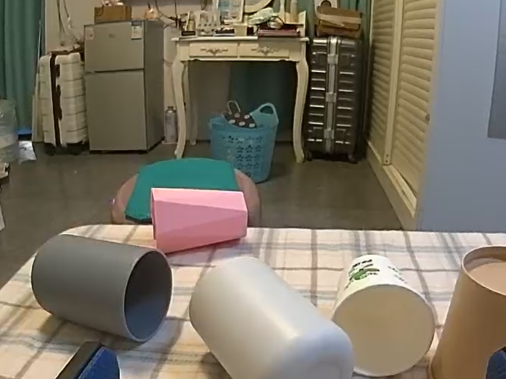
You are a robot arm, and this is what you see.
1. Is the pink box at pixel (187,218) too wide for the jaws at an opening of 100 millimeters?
No
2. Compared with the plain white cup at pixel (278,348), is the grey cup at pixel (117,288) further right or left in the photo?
left
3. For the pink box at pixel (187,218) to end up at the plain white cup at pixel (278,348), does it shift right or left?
right
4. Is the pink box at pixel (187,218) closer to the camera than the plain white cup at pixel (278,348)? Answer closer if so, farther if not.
farther
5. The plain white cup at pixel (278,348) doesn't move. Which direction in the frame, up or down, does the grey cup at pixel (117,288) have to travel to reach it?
down
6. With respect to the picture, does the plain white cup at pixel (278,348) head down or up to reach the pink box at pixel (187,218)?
up
